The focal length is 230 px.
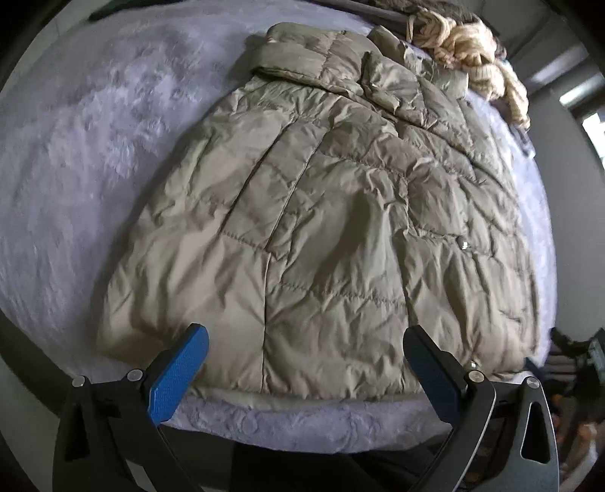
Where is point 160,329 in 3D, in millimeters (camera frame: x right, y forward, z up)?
(-83, 112, -41)

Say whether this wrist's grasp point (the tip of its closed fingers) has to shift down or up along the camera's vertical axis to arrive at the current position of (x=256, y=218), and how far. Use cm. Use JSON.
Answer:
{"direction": "up", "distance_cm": 6.4}

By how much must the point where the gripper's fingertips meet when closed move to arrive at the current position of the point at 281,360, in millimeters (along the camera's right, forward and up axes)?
(-13, -3, -25)

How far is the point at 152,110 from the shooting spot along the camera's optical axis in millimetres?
197

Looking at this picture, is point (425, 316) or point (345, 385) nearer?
point (345, 385)

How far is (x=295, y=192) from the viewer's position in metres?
0.181

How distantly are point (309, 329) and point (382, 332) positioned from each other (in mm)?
50

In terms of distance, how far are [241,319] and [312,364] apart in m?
0.050

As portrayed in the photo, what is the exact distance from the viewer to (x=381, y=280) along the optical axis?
161mm

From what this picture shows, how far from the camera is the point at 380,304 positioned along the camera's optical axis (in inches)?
6.05

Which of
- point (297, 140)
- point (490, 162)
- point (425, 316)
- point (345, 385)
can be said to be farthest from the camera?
point (490, 162)

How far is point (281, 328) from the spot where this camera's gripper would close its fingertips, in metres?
0.016

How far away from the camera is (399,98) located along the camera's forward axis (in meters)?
0.249

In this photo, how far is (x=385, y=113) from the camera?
0.255 m

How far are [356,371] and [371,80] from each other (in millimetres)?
344

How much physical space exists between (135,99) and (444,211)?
1.288ft

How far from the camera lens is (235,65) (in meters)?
0.222

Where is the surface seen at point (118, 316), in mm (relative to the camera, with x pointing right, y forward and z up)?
(-112, 106, -35)

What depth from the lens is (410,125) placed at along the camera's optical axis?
24.9cm

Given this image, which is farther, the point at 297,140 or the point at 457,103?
the point at 457,103

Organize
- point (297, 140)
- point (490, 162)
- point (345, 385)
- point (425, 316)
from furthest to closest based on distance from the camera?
point (490, 162), point (297, 140), point (425, 316), point (345, 385)

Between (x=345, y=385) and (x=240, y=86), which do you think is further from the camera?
(x=240, y=86)

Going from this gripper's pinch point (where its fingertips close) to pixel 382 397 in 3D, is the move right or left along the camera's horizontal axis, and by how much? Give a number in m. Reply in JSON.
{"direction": "right", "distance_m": 0.054}

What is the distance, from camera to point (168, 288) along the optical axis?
0.400 feet

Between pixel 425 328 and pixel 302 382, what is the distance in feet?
0.323

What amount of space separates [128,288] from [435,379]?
165 millimetres

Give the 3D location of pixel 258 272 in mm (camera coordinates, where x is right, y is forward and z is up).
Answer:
(-30, 150, -9)
